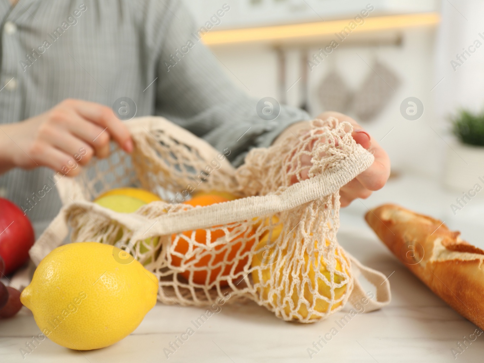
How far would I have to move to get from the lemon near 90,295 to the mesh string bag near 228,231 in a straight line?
11.7 centimeters.

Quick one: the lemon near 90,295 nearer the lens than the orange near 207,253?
Yes.

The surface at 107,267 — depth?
42.1 centimeters.

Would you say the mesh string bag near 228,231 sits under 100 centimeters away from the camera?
Yes.

